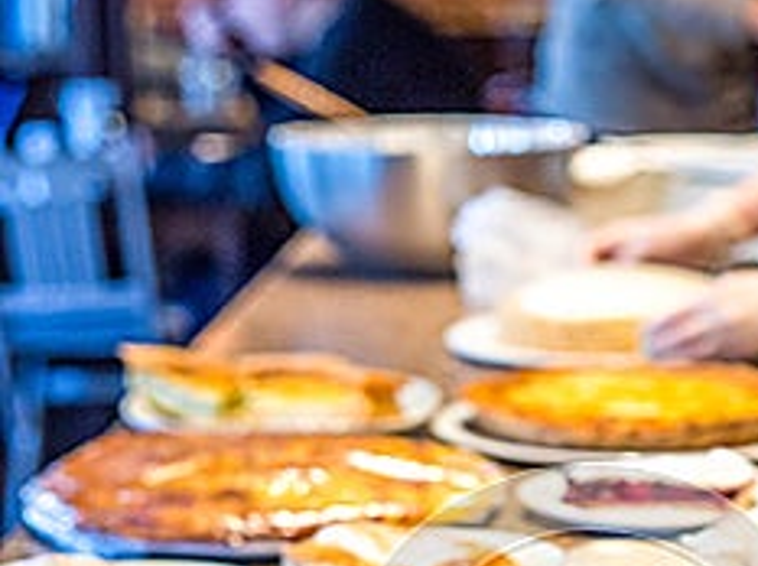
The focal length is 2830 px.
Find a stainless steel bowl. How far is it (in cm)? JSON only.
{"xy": [411, 177], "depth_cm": 262.4}
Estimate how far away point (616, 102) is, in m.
3.45
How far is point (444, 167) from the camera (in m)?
2.62
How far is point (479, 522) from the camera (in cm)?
165.1
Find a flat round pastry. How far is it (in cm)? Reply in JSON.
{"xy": [255, 483], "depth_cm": 177.3}
